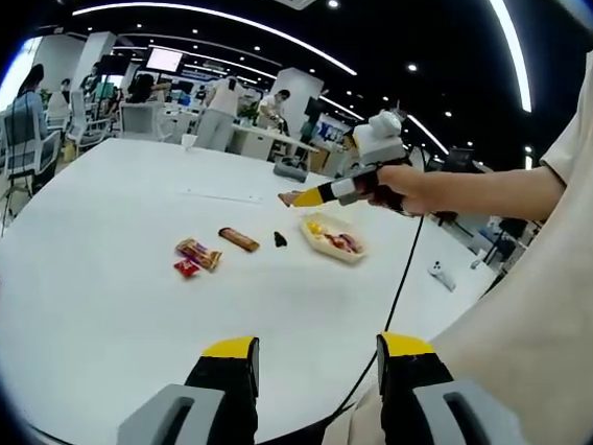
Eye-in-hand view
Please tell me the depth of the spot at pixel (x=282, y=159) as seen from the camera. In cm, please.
It's roughly 105.1cm from the lens.
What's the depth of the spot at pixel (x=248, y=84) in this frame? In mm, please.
5565mm, roughly.
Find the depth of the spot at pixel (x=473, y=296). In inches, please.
It's roughly 24.7in from the lens.
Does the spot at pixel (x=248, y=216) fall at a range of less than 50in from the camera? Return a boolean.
true
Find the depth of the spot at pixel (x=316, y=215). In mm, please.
It's 668mm away.
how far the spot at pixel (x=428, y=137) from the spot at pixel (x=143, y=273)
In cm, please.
It's about 626.8cm.
